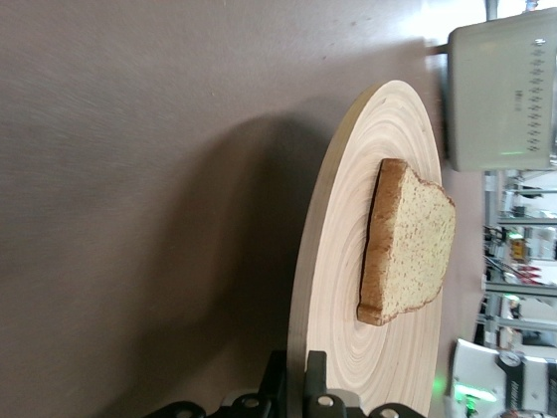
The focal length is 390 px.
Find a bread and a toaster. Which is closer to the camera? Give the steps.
Bread: at (414, 245), depth ≈ 29.7 cm
Toaster: at (502, 90), depth ≈ 61.9 cm
Depths: 29.7 < 61.9
Answer: bread
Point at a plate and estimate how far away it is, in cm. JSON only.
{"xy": [343, 259], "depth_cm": 23.8}
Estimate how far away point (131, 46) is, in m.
0.150
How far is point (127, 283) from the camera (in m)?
0.152
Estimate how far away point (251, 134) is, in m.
0.217
